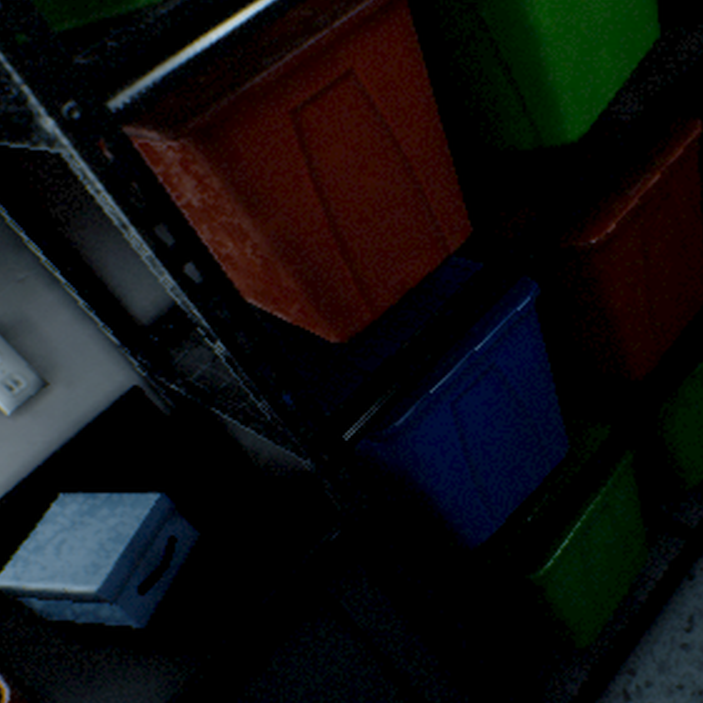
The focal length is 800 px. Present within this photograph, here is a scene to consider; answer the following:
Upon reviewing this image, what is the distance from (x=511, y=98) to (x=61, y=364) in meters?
0.87

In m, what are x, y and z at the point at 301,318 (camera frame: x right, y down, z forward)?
(-0.06, -0.04, 1.21)

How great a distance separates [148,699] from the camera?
40.2 inches

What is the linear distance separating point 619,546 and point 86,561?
1.03m

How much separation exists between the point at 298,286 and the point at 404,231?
0.57 ft

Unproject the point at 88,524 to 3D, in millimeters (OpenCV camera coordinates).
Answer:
(-360, 253, 1202)

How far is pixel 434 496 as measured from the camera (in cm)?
126

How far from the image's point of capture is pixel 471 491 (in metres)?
1.31

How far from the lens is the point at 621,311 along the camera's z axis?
137 cm

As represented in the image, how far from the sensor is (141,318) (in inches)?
59.8

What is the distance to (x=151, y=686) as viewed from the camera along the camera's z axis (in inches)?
40.7

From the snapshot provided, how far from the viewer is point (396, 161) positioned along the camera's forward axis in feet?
3.62

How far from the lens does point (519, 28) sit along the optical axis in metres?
1.19

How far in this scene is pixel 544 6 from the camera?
3.83 feet

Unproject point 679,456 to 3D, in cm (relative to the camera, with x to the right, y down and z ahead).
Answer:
(75, 24, 171)
